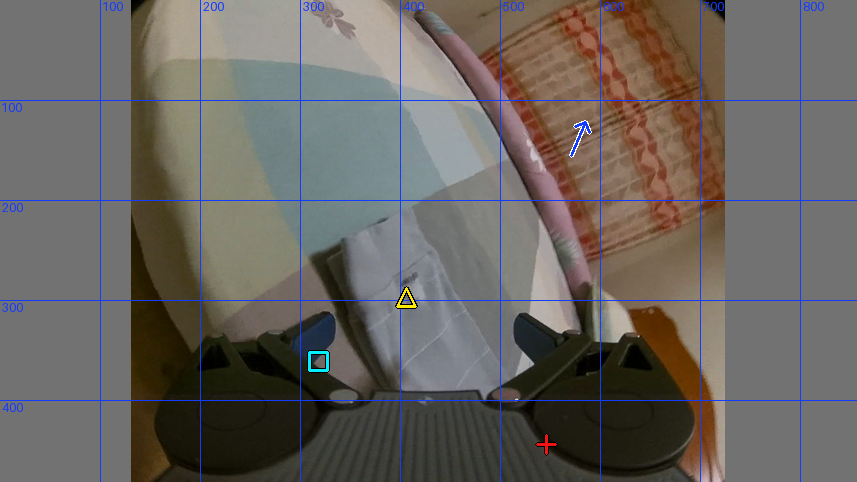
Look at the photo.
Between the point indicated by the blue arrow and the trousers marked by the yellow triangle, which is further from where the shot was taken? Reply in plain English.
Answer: I'd go with the point indicated by the blue arrow.
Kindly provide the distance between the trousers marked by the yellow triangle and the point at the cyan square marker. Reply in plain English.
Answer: 8.1 cm or so.
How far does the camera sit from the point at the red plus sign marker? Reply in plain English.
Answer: Roughly 4.2 cm from the viewpoint.
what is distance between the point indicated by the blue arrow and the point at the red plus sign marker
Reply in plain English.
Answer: Just about 265.0 cm.
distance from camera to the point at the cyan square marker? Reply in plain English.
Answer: About 12.7 cm from the camera.
